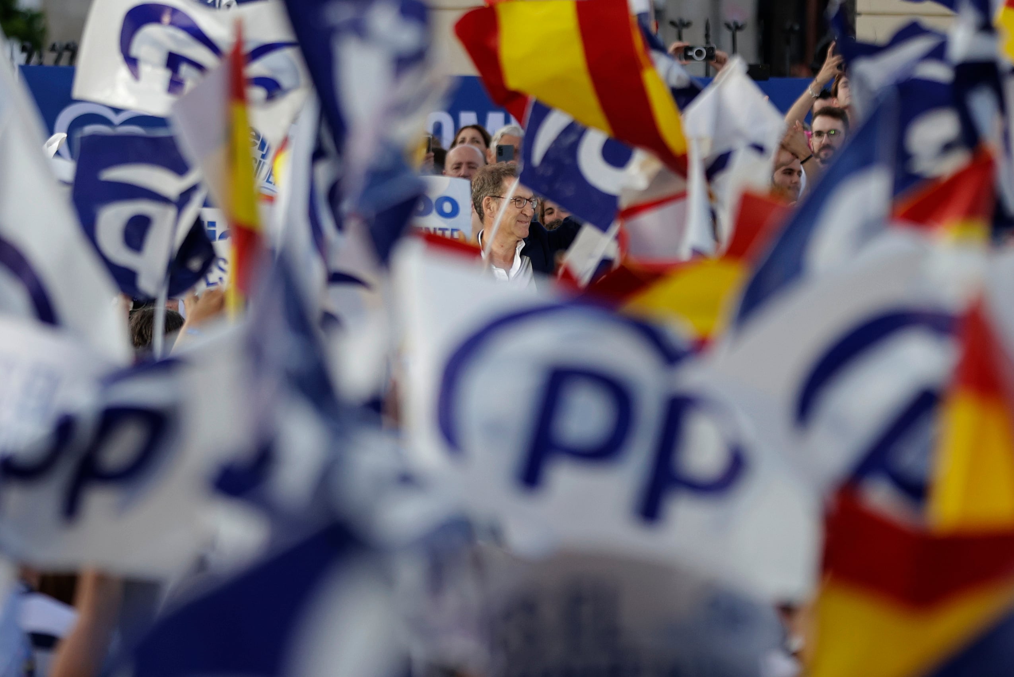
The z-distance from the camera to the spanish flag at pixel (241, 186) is 4.15 m.
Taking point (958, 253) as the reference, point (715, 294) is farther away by 0.74 m.
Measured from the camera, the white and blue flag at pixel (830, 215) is 3.98 m away.
